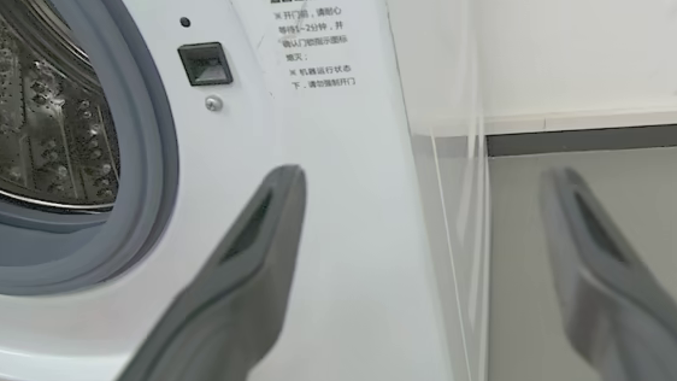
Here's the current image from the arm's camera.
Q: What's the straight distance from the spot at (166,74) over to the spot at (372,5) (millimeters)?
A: 126
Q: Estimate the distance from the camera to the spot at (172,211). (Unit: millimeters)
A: 379
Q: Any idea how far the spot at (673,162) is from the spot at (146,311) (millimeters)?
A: 787
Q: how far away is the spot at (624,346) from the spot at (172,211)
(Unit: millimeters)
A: 333
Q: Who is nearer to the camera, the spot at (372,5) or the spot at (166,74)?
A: spot at (372,5)
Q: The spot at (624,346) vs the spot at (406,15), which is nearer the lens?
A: spot at (624,346)
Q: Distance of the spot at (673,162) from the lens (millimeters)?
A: 868
